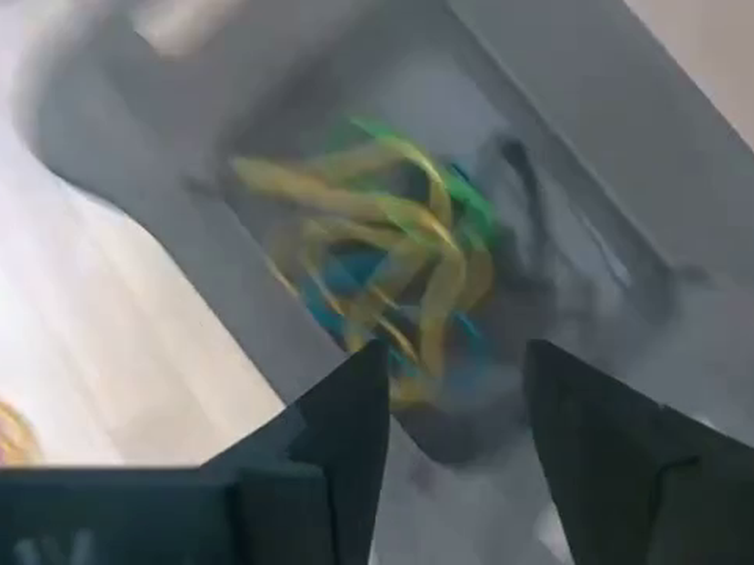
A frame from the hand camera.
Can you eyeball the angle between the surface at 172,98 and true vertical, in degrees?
90 degrees.
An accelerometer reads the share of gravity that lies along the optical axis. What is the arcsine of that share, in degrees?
79 degrees.
